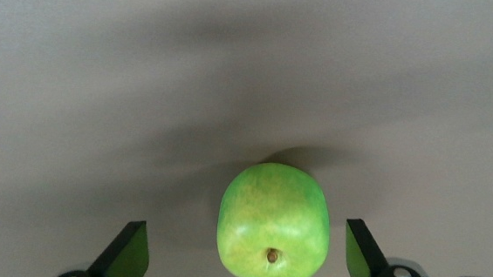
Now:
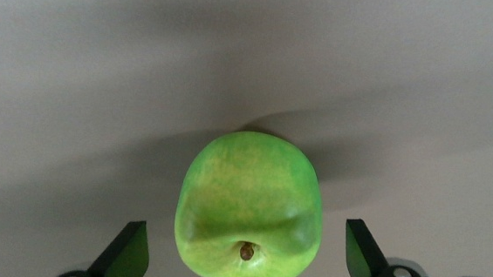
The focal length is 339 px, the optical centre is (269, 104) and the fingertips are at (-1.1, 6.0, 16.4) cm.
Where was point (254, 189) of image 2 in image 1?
[277, 209]
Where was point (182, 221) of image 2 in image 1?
[224, 233]
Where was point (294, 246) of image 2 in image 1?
[308, 251]
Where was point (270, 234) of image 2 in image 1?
[290, 242]
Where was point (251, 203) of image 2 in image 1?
[276, 219]
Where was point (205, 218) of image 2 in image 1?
[242, 230]
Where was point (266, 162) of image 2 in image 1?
[286, 188]
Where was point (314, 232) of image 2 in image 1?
[323, 240]
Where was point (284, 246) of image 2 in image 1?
[301, 251]
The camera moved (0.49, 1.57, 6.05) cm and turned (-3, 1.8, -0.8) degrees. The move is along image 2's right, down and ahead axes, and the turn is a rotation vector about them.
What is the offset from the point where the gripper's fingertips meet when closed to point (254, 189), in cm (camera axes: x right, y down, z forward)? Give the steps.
Same point in image 1: (277, 209)
Lens distortion: small
Without the rotation = (277, 209) rotated by (3, -1.8, 0.8) degrees = (265, 190)
Shift in x = 265 - 254 = 11 px
Pixels from centre = 265 - 269 = -4 px
Depth = (focal length · move right - pixels from centre · move ahead) / shift = (339 · 0.49 - (-4) · 6.05) / 11 = (166.11 - (-24.2)) / 11 = 190.31 / 11 = 17.3 cm
Right of the camera = (x - centre x) · depth / focal length = (254 - 269) · 17.3 / 339 = -0.8 cm
Down from the camera = (y - centre y) · depth / focal length = (189 - 104) · 17.3 / 339 = 4.3 cm
From the fingertips = (right, down, depth) - fingertips = (-0.8, 4.3, 17.3) - (-1.1, 6.0, 16.4) = (0.3, -1.7, 0.9) cm
Between the fingers? maybe
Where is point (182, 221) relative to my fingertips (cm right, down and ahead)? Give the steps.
Same point in image 1: (224, 233)
Lens distortion: small
Without the rotation = (224, 233) rotated by (3, -1.8, 0.8) degrees = (212, 213)
Shift in x = 212 - 182 = 30 px
Pixels from centre = 212 - 269 = -57 px
Depth = (focal length · move right - pixels from centre · move ahead) / shift = (339 · 0.49 - (-57) · 6.05) / 30 = (166.11 - (-344.85)) / 30 = 510.96 / 30 = 17.0 cm
Right of the camera = (x - centre x) · depth / focal length = (182 - 269) · 17.0 / 339 = -4.4 cm
Down from the camera = (y - centre y) · depth / focal length = (221 - 104) · 17.0 / 339 = 5.9 cm
From the fingertips = (right, down, depth) - fingertips = (-4.4, 5.9, 17.0) - (-1.1, 6.0, 16.4) = (-3.3, -0.1, 0.6) cm
Between the fingers? maybe
